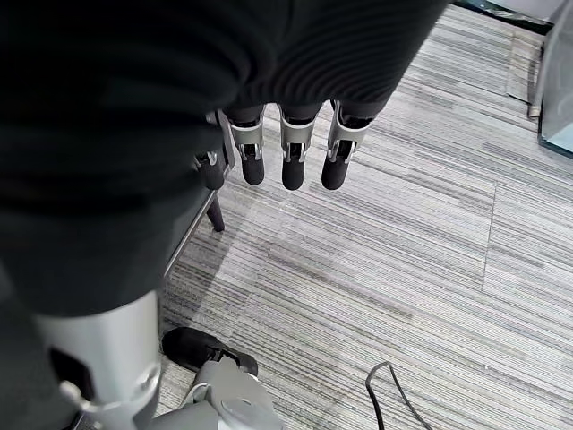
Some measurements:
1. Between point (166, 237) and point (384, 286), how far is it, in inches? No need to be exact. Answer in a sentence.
My estimate is 24 in.
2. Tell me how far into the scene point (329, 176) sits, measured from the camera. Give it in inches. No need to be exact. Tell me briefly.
Looks like 7 in.
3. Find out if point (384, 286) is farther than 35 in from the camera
No.
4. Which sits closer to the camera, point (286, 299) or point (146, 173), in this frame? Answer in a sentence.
Point (146, 173) sits closer.
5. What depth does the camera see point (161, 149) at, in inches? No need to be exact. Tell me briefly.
2 in.
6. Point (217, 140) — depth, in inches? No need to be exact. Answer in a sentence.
I'd say 3 in.
